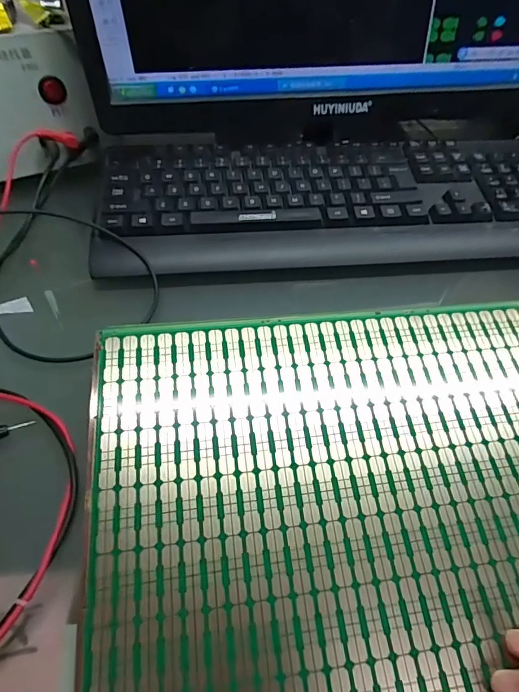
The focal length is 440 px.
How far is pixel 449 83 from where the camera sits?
434 mm

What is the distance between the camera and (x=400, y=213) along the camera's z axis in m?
0.394

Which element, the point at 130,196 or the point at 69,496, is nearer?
the point at 69,496

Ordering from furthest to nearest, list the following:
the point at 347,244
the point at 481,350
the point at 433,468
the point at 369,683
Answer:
the point at 347,244 → the point at 481,350 → the point at 433,468 → the point at 369,683

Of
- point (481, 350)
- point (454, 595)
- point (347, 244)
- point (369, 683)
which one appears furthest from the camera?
point (347, 244)

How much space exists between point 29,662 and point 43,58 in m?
0.458

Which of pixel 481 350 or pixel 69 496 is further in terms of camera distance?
pixel 481 350

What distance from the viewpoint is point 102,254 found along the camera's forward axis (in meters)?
0.384

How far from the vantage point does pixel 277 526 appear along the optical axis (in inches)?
10.97

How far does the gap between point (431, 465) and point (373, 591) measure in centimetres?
9.7

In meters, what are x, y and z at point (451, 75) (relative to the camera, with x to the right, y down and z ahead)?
(0.184, -0.254, 0.430)

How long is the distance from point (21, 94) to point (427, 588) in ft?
1.690

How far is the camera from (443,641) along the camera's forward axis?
0.780 feet

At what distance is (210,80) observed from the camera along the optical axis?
1.356 ft

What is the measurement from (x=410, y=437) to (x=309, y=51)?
82.9cm

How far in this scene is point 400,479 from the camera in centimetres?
29.5

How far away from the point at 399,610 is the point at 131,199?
0.379 m

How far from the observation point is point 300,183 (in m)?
0.418

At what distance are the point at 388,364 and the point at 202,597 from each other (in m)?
0.215

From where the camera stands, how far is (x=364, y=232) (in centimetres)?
39.5

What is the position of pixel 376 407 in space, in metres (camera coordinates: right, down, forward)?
(0.091, 0.048, 0.325)

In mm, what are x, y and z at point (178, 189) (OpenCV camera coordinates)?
(-69, -135, 410)

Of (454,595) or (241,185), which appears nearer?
(454,595)
